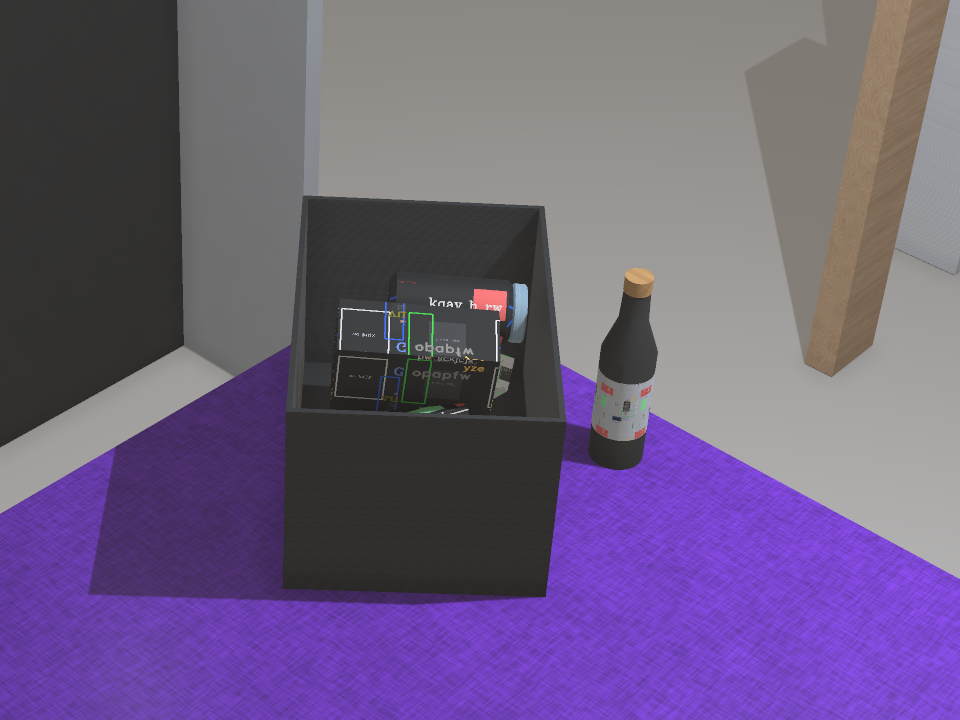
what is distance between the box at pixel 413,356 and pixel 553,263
7 ft
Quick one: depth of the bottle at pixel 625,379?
7 ft
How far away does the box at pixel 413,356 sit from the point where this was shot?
6 ft
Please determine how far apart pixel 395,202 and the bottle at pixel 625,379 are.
1 ft
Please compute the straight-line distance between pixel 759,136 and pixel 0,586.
9 ft
